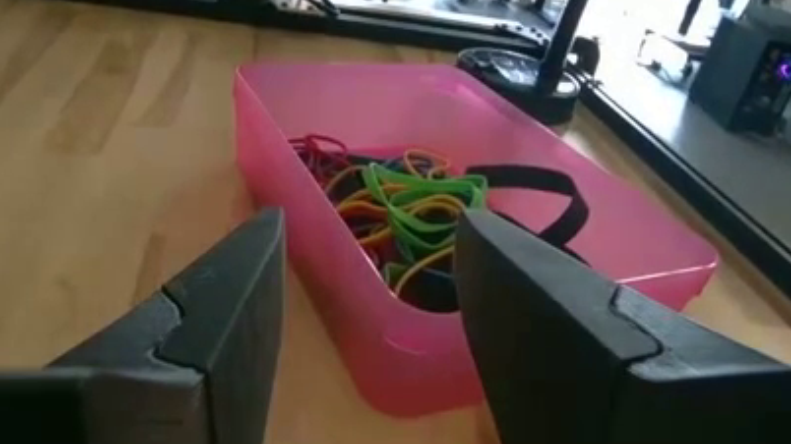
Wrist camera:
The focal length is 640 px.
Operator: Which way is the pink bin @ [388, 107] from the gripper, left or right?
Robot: Right.
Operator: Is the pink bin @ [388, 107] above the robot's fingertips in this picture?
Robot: Yes.
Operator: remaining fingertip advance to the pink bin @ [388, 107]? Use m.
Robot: 0.378 m.
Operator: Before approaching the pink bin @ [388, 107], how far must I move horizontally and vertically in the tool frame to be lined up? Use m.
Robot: Right: 0.039 m, down: 0.100 m.
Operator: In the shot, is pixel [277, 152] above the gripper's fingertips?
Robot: Yes.
